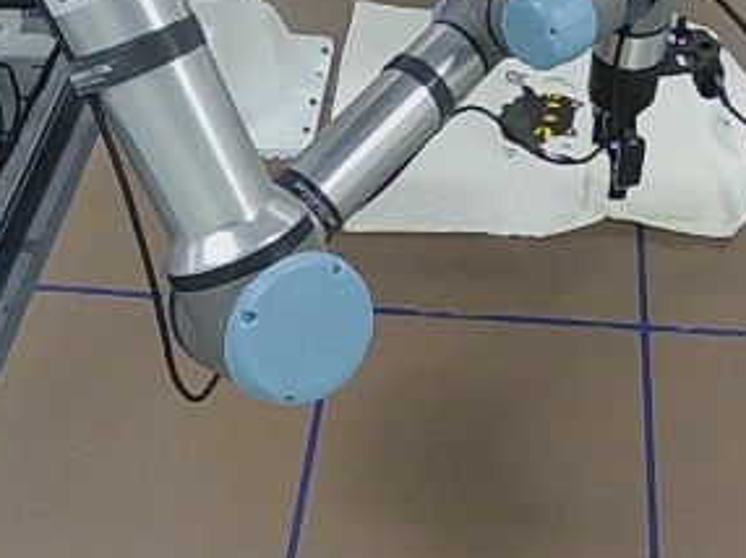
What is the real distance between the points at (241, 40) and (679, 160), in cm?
64.7
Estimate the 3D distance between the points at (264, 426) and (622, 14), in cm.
61.9
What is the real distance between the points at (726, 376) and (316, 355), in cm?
64.8
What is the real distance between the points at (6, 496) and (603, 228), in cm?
82.3
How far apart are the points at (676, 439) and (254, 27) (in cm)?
80.4
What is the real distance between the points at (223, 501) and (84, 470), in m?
0.17
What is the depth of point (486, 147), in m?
1.42
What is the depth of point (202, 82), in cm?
65.1
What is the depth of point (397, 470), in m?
1.12
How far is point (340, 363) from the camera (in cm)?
72.6
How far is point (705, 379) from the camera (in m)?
1.19
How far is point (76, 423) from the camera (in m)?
1.15
